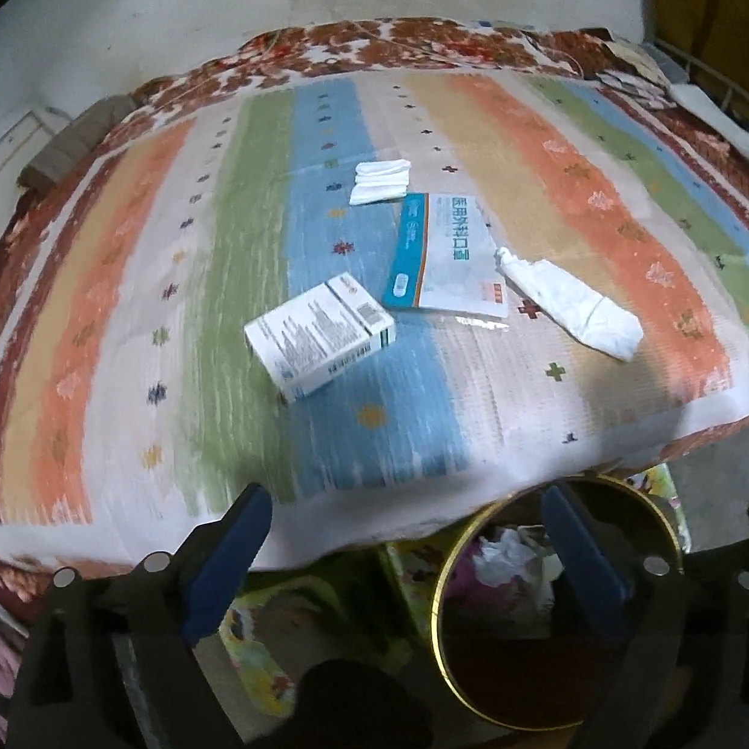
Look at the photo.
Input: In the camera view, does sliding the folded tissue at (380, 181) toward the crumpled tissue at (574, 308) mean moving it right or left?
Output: Right
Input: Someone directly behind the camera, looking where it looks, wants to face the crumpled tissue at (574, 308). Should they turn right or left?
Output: Right
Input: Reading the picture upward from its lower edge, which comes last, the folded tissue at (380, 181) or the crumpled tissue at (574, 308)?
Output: The folded tissue
